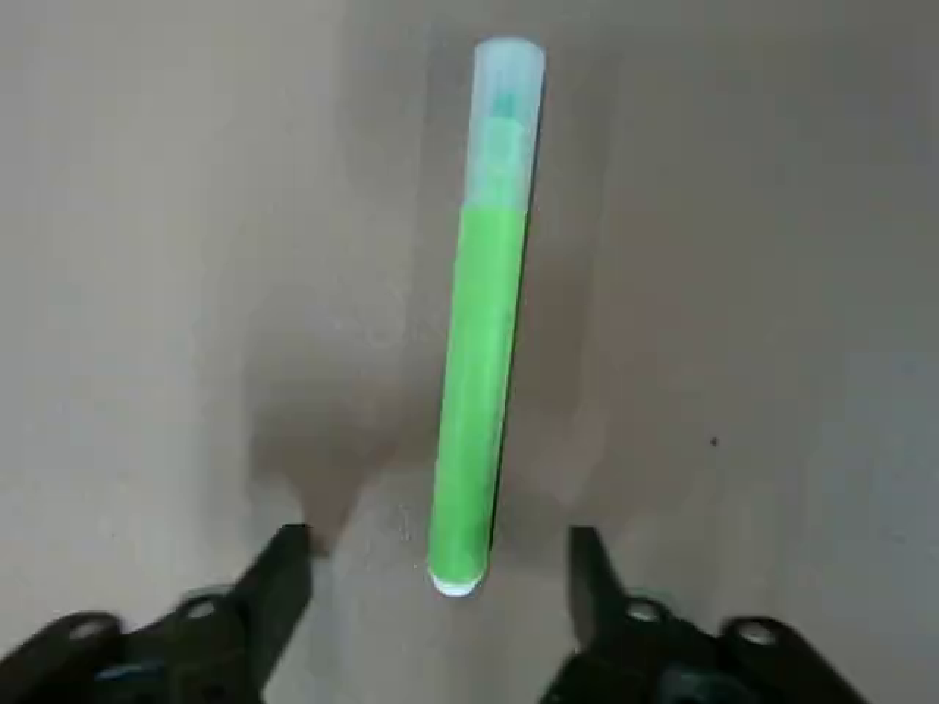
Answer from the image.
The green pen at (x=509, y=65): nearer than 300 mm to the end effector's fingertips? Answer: Yep
